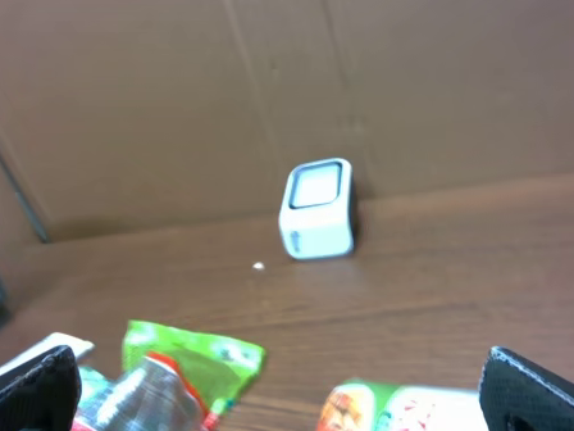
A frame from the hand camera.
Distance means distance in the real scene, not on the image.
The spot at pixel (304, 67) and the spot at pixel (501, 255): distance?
36.1 cm
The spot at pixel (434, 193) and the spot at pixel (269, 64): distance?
30.5 cm
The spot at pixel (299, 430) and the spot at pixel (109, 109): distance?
66.0 cm
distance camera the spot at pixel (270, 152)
68.0 cm
